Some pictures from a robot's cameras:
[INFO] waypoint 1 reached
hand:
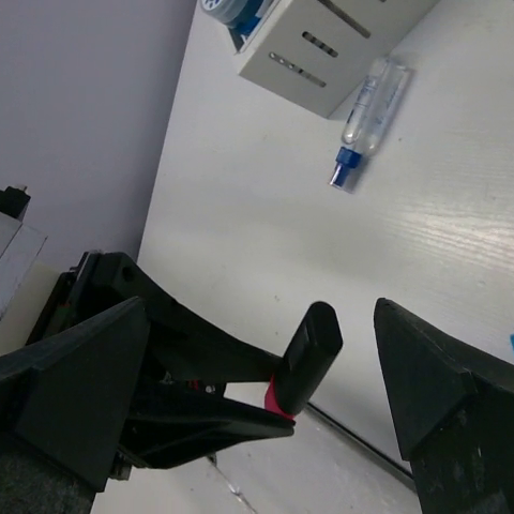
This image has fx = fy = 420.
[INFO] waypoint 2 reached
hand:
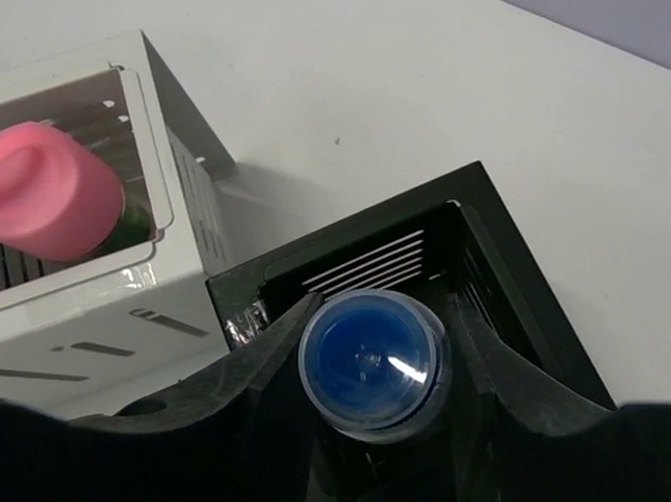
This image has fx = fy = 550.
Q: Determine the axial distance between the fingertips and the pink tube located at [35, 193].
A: ~0.042 metres
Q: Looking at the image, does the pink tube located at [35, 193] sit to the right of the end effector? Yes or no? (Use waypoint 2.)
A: No
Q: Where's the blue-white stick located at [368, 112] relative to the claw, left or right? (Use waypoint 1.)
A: Right
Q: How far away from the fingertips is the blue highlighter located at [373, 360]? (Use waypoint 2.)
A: ~0.036 metres
